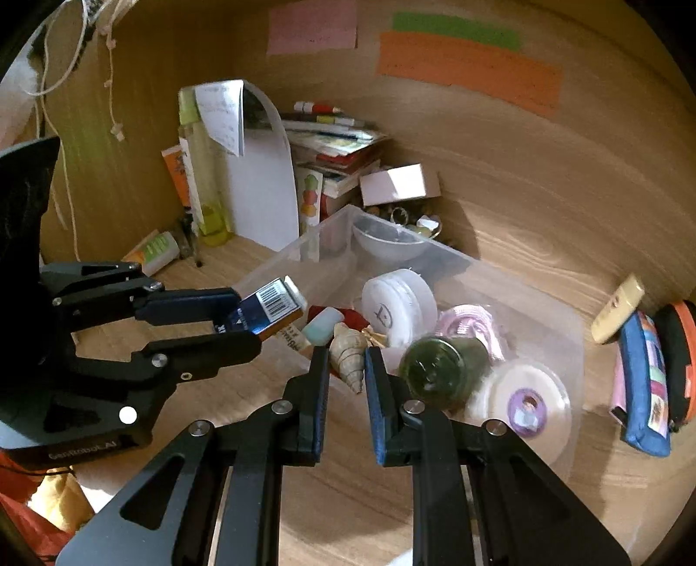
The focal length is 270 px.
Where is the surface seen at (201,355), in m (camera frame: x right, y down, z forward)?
(-0.059, 0.028, 0.097)

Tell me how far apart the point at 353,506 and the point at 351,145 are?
297mm

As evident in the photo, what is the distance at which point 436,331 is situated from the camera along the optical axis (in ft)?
0.66

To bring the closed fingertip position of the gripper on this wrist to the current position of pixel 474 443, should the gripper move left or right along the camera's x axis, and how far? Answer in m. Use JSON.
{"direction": "right", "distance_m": 0.038}

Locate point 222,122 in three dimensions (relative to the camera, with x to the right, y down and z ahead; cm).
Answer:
(-11.0, -15.1, 19.0)

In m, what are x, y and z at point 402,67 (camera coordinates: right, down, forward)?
(0.064, -0.244, 0.215)

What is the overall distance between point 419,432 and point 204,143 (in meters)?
0.33

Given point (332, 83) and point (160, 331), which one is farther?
point (332, 83)

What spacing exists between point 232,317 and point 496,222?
0.29 metres

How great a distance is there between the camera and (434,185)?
0.863 ft

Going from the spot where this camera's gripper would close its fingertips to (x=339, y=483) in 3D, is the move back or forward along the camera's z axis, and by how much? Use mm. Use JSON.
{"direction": "forward", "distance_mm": 24}

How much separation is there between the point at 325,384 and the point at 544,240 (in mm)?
302

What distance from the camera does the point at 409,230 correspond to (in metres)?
0.23

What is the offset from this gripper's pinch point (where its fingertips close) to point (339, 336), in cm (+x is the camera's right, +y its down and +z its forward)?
(-0.3, -1.4, 0.0)

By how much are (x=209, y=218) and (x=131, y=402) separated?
289 mm

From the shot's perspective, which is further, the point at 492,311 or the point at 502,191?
the point at 502,191

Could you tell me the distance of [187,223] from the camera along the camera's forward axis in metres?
0.35

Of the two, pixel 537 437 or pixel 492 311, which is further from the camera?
pixel 492 311

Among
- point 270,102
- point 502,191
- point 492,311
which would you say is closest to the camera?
point 270,102

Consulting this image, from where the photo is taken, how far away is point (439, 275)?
9.47 inches

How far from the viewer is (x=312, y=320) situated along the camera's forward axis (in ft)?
0.75

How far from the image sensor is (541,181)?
213 mm

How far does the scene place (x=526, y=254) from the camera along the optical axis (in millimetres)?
272

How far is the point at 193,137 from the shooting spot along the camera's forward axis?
229mm

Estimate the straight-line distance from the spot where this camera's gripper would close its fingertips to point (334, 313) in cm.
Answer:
10.0

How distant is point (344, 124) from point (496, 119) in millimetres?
163

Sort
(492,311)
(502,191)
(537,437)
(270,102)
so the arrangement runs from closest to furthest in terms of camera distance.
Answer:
(537,437)
(270,102)
(492,311)
(502,191)
